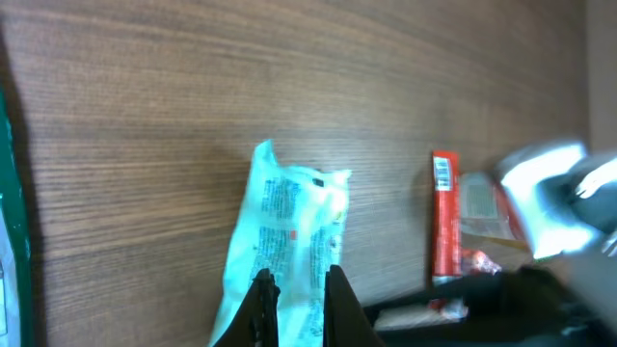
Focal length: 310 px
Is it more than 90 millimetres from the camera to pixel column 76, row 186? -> Yes.
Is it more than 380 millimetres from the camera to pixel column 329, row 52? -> No.
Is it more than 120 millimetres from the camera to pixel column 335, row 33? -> Yes.
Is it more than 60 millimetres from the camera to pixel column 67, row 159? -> Yes.
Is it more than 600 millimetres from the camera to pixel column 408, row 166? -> No.
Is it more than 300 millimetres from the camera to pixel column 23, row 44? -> No.
